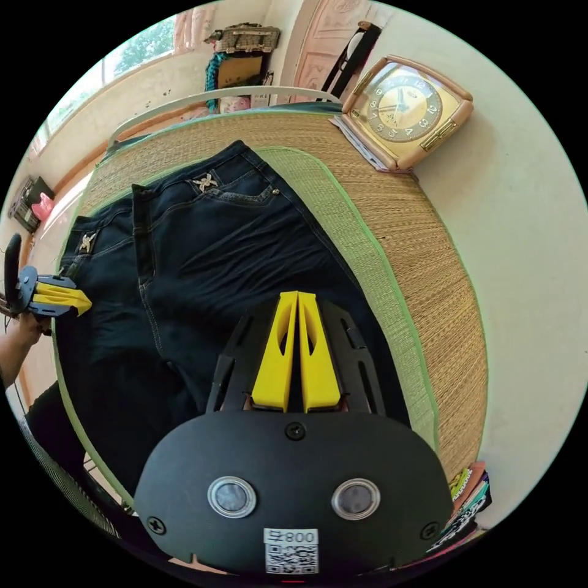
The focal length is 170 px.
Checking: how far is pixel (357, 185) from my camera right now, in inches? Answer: 10.4 in
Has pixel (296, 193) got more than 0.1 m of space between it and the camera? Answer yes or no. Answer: yes
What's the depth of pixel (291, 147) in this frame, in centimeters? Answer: 26.0 cm
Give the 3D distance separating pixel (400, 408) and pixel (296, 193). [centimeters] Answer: 34.1 cm
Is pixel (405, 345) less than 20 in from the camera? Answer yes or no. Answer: yes
